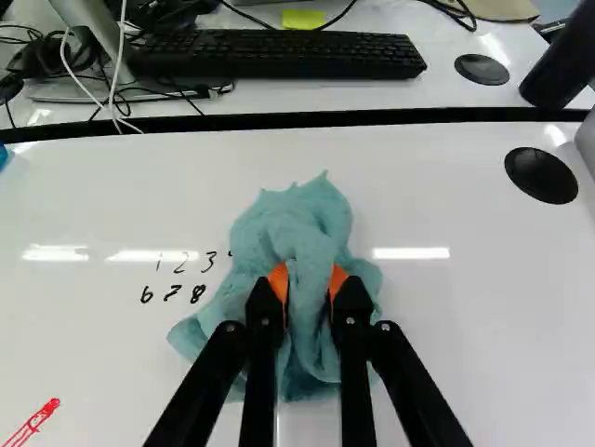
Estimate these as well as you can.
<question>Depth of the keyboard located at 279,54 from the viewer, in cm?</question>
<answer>about 32.1cm</answer>
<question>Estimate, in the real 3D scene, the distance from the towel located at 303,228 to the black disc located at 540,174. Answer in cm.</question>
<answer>about 31.4cm</answer>
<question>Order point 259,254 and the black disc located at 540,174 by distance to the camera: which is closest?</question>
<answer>point 259,254</answer>
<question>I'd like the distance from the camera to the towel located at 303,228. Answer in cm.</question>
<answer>about 17.0cm</answer>
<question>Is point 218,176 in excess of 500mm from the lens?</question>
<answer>no</answer>
